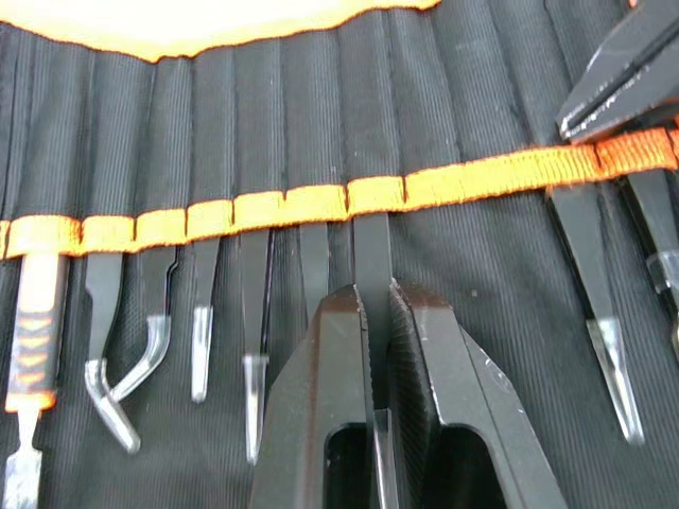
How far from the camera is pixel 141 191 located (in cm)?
12.2

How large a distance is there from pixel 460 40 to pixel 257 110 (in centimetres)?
6.3

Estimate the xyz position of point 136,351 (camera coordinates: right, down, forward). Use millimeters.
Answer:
(-53, 26, 109)

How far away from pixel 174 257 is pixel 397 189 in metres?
0.06

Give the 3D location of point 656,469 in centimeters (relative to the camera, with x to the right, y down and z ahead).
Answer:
(6.6, 4.5, 8.5)

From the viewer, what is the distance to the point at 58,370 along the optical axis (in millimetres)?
106

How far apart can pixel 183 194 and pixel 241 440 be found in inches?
2.72

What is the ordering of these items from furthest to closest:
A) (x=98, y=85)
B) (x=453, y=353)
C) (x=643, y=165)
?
(x=98, y=85), (x=643, y=165), (x=453, y=353)

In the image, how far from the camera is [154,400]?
0.11 meters

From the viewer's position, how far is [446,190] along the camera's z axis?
10.5cm

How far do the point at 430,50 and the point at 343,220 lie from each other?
5.8 centimetres

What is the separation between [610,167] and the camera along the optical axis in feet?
0.32

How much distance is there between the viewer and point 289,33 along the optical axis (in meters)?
0.13

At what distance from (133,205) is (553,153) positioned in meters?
0.11

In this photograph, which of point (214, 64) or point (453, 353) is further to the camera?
point (214, 64)

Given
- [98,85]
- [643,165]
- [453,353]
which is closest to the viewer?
[453,353]

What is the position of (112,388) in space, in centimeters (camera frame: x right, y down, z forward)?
(-5.8, 3.5, 10.6)

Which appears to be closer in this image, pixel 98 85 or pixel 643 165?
pixel 643 165

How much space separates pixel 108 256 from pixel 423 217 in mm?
85

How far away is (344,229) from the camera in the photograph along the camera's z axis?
0.357 feet

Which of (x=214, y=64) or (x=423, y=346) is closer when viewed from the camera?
(x=423, y=346)

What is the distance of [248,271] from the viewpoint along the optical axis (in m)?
0.11

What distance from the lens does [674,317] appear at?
90mm
